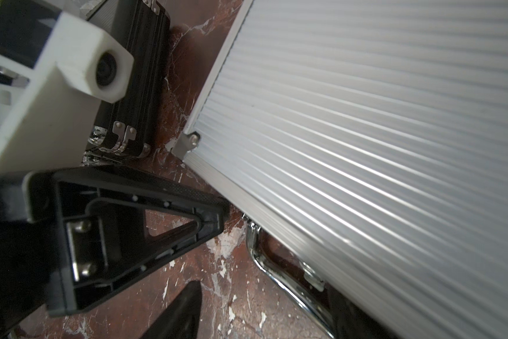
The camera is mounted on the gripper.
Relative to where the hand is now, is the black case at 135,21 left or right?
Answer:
left
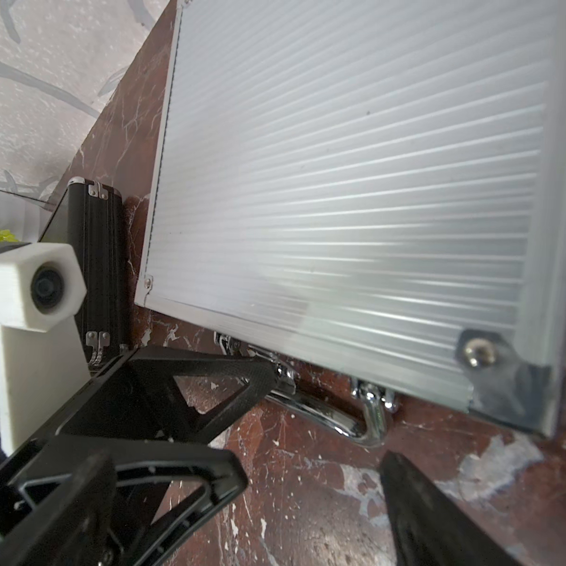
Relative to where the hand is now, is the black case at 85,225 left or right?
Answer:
left
